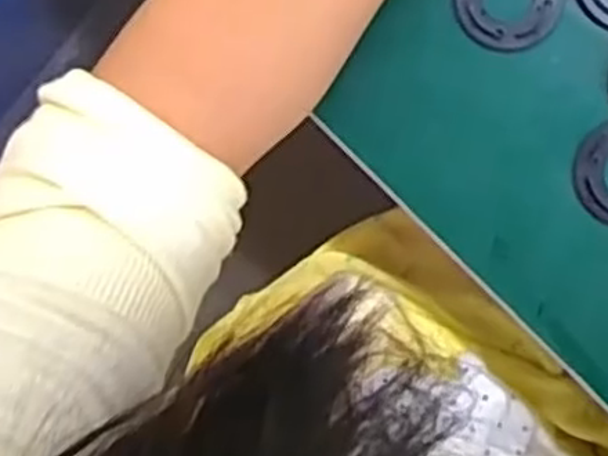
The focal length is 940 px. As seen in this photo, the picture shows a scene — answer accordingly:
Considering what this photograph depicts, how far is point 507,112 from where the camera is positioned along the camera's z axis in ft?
1.27

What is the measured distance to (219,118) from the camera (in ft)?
1.20

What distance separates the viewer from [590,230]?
1.254ft

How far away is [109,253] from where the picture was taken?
33.5 cm

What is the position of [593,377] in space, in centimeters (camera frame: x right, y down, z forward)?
(12.1, 6.3, 38.8)

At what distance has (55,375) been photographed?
0.30 m

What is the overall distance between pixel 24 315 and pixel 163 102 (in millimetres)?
94

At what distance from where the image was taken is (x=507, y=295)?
0.40m

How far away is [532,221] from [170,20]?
0.17 metres

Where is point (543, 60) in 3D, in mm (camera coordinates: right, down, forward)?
(99, -70, 378)

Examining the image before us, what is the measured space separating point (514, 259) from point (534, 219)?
1.9 cm

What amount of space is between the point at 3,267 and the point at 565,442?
360 millimetres

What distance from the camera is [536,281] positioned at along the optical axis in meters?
0.39

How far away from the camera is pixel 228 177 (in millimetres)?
382

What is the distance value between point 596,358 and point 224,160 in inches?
6.86

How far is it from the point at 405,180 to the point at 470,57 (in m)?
0.06

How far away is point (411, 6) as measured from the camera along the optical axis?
1.263ft

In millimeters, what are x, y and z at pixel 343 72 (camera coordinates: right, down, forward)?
(17, -65, 392)
